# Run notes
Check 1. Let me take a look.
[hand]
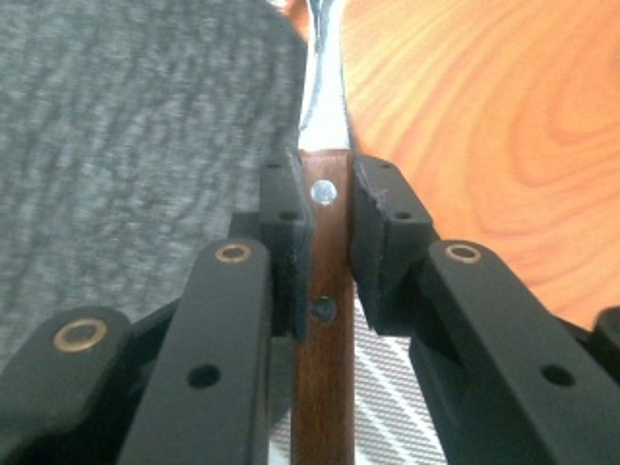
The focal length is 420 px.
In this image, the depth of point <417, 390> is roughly 17 cm.
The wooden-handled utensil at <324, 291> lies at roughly 10 cm from the camera.
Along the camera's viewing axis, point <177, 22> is 16 cm out.
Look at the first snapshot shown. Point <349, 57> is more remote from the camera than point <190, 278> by 11 cm.
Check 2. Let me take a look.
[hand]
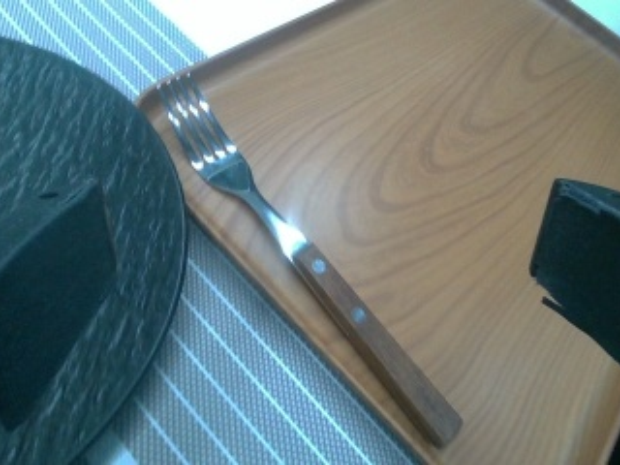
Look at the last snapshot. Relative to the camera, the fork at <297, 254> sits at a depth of 19 cm.
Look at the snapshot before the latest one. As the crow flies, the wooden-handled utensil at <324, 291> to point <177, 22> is 12 cm.
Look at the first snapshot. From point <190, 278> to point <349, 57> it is 14 cm.
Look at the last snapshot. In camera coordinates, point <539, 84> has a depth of 31 cm.
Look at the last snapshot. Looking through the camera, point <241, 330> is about 18 cm away.
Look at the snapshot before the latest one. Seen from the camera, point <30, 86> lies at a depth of 15 cm.
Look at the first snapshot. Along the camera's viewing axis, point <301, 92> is 16 cm out.
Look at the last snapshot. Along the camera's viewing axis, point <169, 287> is 16 cm out.
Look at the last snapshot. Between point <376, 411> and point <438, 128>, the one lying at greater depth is point <438, 128>.
